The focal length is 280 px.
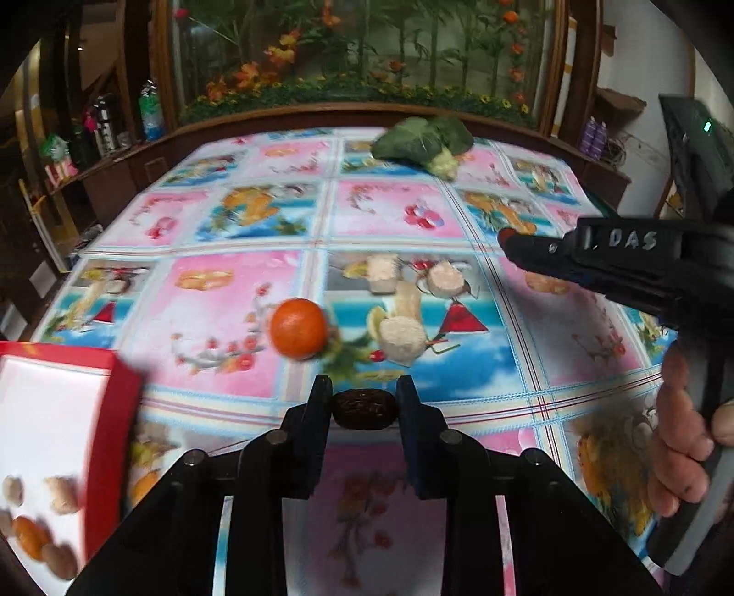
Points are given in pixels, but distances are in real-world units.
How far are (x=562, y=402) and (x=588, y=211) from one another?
0.408 metres

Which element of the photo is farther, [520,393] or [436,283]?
[436,283]

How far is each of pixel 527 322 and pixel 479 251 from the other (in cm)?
8.2

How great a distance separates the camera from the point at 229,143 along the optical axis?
1.448 feet

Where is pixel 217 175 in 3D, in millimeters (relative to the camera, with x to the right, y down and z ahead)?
(-220, -204, 351)

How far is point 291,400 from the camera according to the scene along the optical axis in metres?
0.143

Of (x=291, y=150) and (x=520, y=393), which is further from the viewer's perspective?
(x=291, y=150)

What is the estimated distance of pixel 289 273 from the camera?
20.8 centimetres

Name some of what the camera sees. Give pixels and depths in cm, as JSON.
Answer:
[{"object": "leafy green vegetable", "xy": [424, 142], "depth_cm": 32.4}, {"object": "orange mandarin", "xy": [297, 328], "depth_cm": 14.2}, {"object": "dark brown date", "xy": [364, 409], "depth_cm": 10.9}, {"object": "dark wooden rail", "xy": [320, 114], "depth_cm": 95.1}]

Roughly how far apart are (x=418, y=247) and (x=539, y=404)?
0.513 ft

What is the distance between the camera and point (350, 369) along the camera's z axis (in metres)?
0.157

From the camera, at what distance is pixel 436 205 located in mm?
291

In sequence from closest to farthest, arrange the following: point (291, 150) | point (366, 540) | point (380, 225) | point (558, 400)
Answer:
1. point (366, 540)
2. point (558, 400)
3. point (380, 225)
4. point (291, 150)

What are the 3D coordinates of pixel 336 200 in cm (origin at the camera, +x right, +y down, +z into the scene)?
(-3.0, -11.9, 28.8)

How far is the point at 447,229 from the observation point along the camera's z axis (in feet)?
0.840

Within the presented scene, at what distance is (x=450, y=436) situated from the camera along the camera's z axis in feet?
0.255

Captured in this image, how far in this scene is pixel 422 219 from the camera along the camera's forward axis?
26.6 cm

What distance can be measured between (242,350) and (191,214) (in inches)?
8.61
